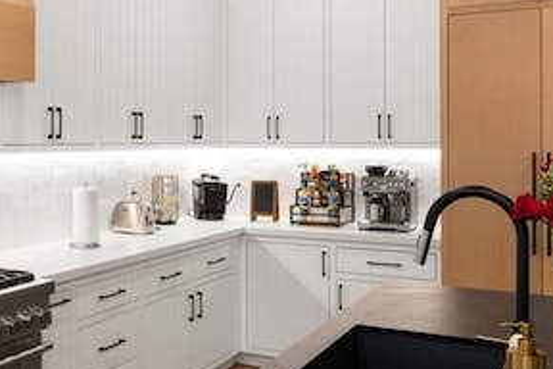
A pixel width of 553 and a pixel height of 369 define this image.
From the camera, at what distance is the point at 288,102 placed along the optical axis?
5.07m

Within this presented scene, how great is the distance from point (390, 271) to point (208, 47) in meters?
1.85

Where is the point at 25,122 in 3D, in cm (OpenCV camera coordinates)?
(-112, -28, 325)

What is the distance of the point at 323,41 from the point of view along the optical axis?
16.3ft

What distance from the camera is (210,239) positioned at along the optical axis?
435 centimetres

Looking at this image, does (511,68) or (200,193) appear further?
(200,193)

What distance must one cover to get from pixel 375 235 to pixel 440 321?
7.62 ft

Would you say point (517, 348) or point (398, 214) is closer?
point (517, 348)

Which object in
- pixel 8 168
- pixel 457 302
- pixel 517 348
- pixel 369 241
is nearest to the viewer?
pixel 517 348

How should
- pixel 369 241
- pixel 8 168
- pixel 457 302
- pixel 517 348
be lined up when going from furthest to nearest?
1. pixel 369 241
2. pixel 8 168
3. pixel 457 302
4. pixel 517 348

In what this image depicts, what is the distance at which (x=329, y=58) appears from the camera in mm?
4969

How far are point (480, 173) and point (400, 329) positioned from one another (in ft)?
7.50

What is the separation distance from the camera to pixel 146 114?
169 inches

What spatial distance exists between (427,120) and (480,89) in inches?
22.0

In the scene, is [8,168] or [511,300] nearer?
[511,300]

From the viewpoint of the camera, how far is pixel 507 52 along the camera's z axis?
421cm

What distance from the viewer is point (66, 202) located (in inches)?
157

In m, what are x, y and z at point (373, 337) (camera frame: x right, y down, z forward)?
(0.26, 0.42, 2.17)

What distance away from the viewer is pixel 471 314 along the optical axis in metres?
2.40

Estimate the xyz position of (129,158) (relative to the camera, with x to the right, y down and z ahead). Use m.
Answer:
(-0.92, -0.16, 4.67)

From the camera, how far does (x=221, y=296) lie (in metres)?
4.61

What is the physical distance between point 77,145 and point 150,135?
0.73 metres

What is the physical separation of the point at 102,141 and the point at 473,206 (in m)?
2.03
